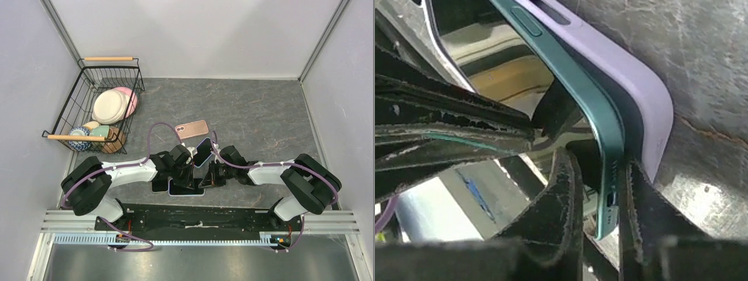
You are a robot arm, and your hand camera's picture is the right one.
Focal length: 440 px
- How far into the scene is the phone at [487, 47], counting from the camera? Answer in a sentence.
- I'd estimate 19.2 cm.
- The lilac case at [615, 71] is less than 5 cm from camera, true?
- no
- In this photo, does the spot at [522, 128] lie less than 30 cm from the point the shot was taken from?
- yes
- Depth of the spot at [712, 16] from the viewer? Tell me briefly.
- Roughly 10.0 cm from the viewpoint.
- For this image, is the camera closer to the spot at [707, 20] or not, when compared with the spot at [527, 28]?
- yes
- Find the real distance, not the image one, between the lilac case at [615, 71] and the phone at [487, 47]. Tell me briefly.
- About 8.7 cm, straight-line.
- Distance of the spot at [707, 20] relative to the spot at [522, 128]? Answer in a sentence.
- It comes to 8.0 cm.
